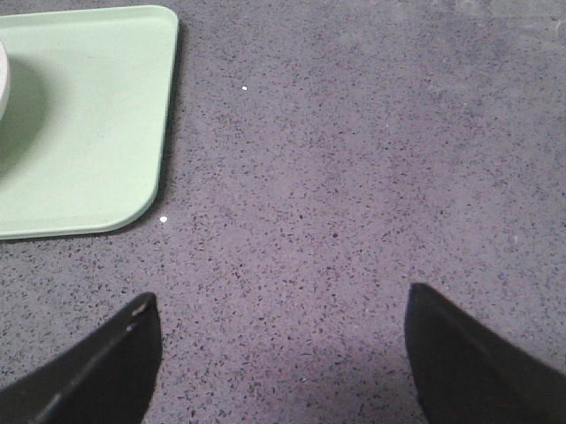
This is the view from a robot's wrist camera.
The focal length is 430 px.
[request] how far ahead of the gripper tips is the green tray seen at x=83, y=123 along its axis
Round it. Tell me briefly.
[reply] 0.26 m ahead.
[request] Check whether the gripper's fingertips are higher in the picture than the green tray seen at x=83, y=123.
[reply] No.
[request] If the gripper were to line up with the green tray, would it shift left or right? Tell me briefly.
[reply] Left, no doubt.
